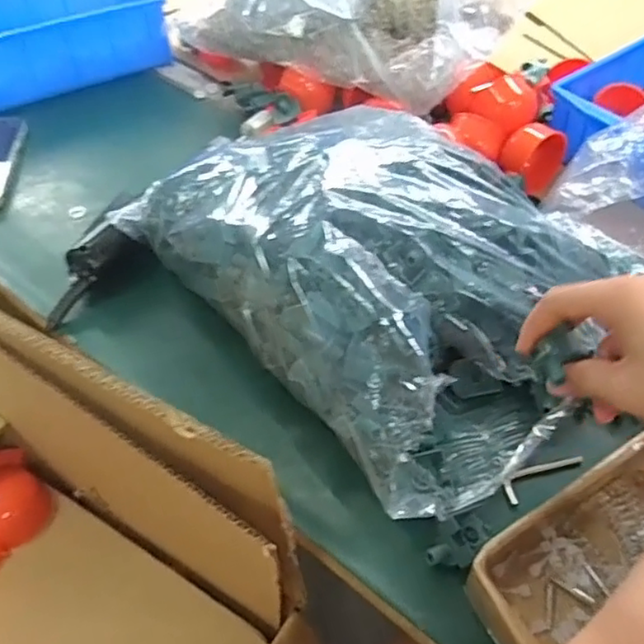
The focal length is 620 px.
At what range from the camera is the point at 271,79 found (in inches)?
26.73

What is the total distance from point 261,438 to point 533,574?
0.192 meters

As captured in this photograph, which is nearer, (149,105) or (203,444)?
(203,444)

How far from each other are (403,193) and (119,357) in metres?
0.243

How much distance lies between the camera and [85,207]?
0.603 metres

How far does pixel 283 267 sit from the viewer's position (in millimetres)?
398

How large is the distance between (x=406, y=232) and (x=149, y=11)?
490 millimetres

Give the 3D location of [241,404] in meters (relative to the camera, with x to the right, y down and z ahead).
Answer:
(-0.056, 0.058, 0.445)

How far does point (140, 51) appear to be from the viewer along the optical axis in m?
0.739

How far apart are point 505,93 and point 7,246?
1.551 feet

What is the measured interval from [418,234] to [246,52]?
367 millimetres

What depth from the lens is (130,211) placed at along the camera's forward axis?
20.47 inches

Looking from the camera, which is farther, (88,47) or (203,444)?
(88,47)

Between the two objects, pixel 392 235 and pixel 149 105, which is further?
pixel 149 105

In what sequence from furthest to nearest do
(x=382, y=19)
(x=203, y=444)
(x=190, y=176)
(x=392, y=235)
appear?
(x=382, y=19) → (x=190, y=176) → (x=392, y=235) → (x=203, y=444)

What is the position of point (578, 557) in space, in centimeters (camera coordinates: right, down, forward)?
(14.8, 13.5, 34.4)

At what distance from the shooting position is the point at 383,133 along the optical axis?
469mm

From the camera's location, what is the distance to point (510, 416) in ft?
1.387

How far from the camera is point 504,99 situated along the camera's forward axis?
58.4 centimetres

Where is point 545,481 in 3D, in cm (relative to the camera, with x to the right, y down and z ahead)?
(14.7, 10.5, 39.4)

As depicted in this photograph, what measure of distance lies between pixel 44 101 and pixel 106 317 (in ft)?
1.162

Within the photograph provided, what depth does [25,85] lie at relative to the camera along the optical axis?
2.323ft

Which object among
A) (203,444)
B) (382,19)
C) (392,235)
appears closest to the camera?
(203,444)
